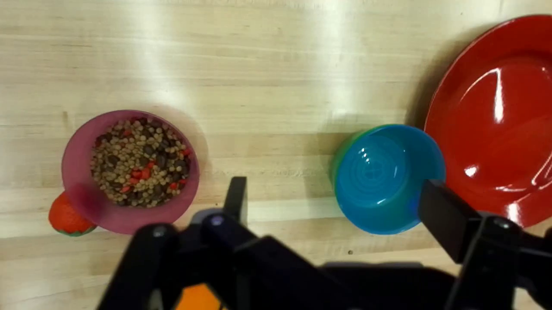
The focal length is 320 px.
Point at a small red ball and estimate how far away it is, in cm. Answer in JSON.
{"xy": [69, 215], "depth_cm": 29.6}
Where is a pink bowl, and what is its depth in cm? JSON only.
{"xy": [79, 161], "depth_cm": 29.4}
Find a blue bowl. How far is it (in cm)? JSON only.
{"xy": [373, 172], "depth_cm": 36.4}
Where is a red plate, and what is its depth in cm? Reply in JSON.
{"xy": [496, 129], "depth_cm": 38.2}
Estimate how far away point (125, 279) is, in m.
0.084
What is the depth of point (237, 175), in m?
0.352
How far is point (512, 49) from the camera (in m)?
0.353
